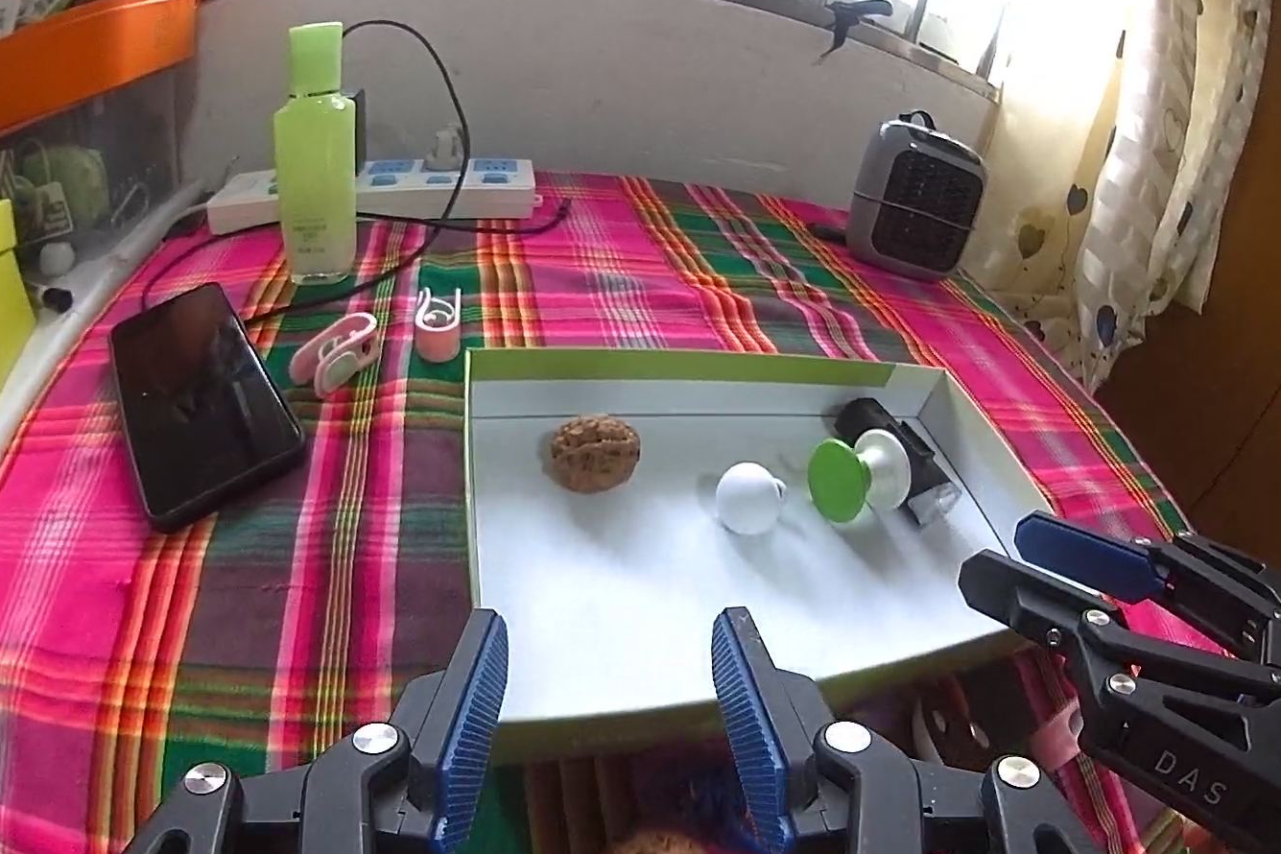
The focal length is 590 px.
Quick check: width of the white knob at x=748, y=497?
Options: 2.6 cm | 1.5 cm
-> 2.6 cm
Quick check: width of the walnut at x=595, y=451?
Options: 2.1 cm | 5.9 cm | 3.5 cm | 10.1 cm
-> 3.5 cm
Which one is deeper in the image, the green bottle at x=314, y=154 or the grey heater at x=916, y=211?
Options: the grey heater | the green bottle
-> the grey heater
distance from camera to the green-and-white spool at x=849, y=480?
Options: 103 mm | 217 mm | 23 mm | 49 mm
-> 217 mm
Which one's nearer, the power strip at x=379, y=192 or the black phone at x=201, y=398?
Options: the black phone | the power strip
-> the black phone
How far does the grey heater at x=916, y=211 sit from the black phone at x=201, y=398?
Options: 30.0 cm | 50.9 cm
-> 50.9 cm
